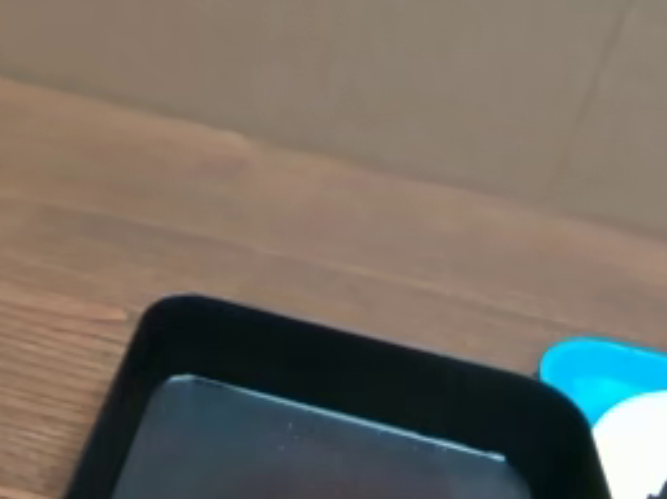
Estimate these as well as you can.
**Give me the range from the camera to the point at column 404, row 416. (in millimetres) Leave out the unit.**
371

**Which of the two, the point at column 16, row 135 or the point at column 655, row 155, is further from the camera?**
point at column 655, row 155

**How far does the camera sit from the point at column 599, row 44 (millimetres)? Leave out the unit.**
585

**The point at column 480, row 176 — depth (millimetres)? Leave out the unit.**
636

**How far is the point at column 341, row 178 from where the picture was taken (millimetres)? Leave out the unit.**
599

